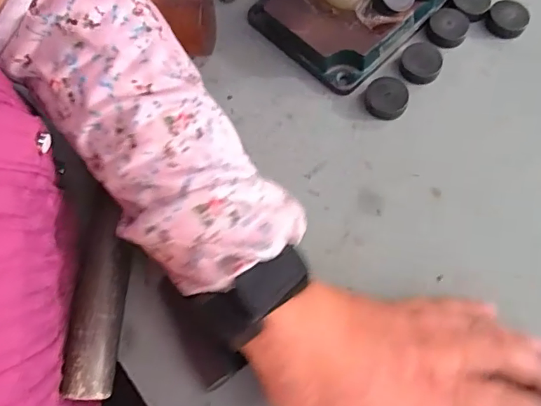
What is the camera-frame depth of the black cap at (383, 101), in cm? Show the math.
Opposite edges: (363, 97), (409, 97)
Actual size across the line of sight ≈ 3.6 cm
Size in the image = 409 − 363 = 46 px
Focal length ≈ 470 px
Distance from the camera = focal length × actual size ÷ size in the image = 470 × 3.6 ÷ 46 = 36.8 cm
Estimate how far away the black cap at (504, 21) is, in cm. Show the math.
Opposite edges: (484, 19), (529, 19)
Actual size across the line of sight ≈ 3.9 cm
Size in the image = 529 − 484 = 45 px
Distance from the camera = focal length × actual size ÷ size in the image = 470 × 3.9 ÷ 45 = 40.7 cm
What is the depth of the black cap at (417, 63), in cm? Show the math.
Opposite edges: (398, 63), (443, 63)
Actual size across the line of sight ≈ 3.6 cm
Size in the image = 443 − 398 = 45 px
Distance from the camera = focal length × actual size ÷ size in the image = 470 × 3.6 ÷ 45 = 37.6 cm
